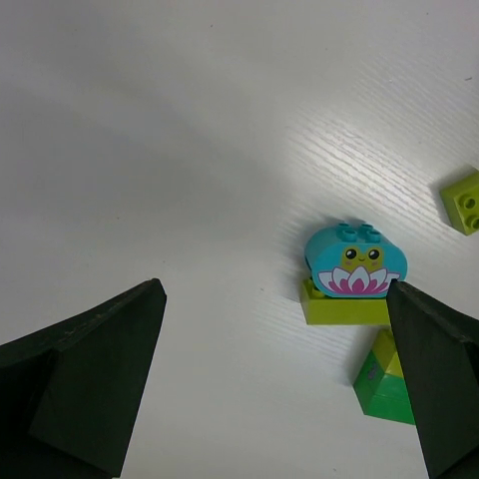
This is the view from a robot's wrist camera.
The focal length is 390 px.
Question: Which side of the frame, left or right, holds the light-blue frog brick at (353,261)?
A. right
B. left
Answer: A

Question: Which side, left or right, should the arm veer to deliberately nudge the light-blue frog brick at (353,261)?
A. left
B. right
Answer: B

